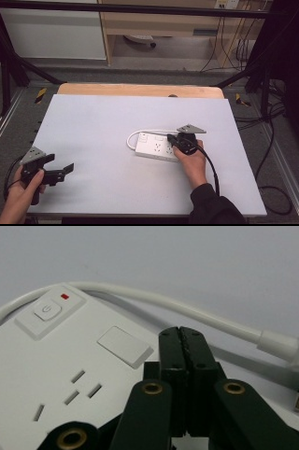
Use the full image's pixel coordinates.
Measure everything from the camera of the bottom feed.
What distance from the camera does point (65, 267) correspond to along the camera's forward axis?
0.741ft

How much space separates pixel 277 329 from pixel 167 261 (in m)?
0.106

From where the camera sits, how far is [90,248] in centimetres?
24.1

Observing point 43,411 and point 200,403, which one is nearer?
point 200,403

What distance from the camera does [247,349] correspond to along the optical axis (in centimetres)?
14.7

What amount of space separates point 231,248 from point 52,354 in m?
0.166

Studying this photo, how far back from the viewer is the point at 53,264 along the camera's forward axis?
232mm

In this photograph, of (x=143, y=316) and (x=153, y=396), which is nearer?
(x=153, y=396)

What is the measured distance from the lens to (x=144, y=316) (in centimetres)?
17.6

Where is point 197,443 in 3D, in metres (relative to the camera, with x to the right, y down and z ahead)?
(0.015, 0.033, 0.078)

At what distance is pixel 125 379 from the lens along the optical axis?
0.383ft

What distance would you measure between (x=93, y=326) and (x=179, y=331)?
0.055m

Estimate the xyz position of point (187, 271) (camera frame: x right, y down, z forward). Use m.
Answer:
(0.030, -0.053, 0.198)

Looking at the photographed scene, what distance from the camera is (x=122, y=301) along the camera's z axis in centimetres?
18.8

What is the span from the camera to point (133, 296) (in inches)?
6.51

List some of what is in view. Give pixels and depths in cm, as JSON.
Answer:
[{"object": "power button", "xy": [46, 311], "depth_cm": 15.2}, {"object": "power strip", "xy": [46, 378], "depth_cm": 12.5}]

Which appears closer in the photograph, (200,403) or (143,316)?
(200,403)

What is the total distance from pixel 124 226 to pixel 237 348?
182 mm
